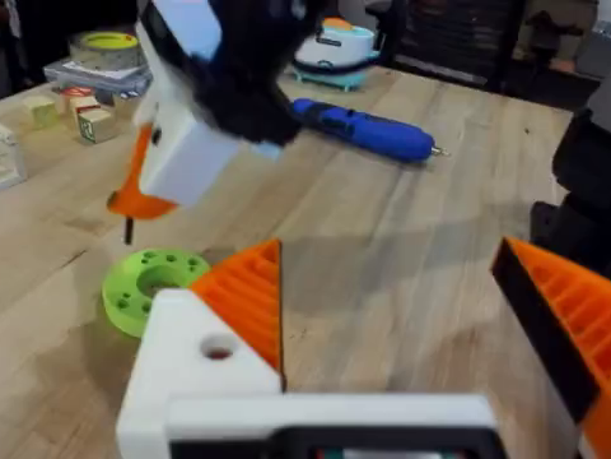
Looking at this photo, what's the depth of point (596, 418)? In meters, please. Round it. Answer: approximately 0.14 meters
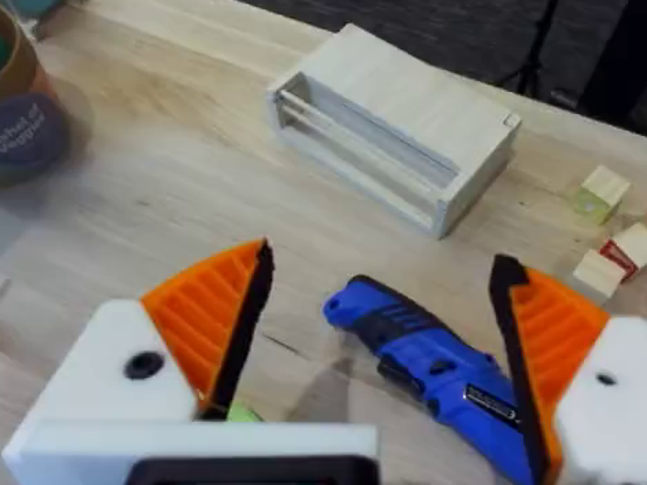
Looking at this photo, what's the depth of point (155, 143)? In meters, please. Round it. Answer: approximately 0.47 meters
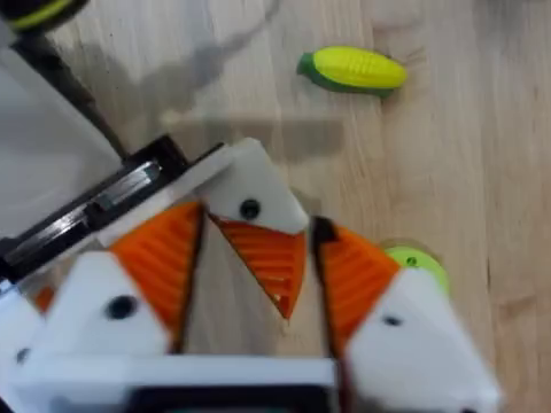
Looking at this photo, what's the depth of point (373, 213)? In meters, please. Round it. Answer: approximately 0.40 meters
